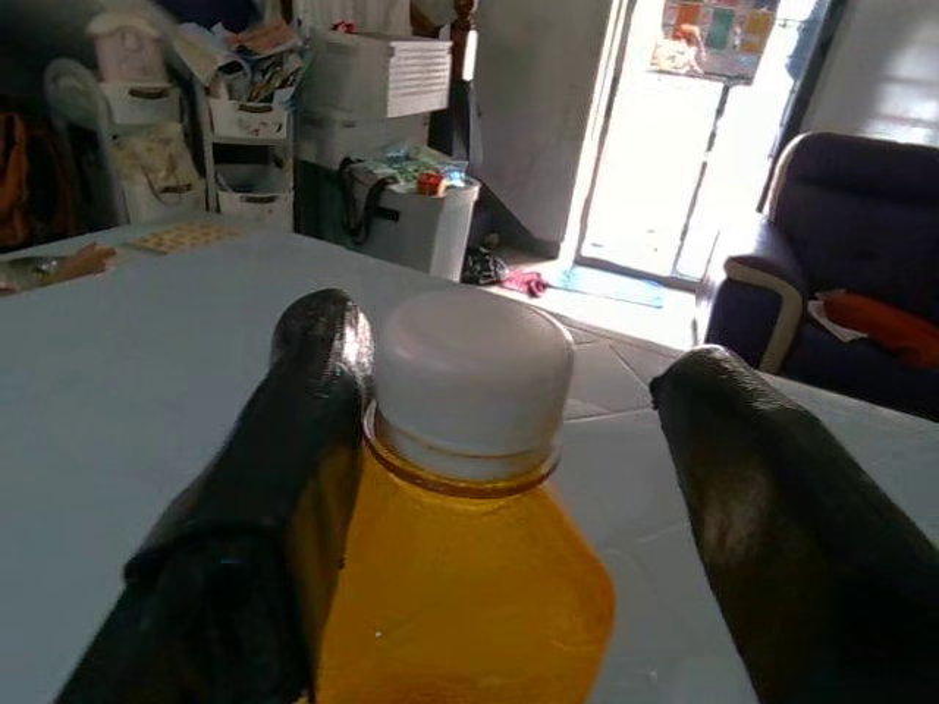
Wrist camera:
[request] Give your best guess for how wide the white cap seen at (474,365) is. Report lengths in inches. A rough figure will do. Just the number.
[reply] 1
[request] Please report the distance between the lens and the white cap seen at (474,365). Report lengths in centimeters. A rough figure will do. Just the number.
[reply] 7
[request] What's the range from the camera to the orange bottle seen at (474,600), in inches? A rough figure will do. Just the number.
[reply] 4
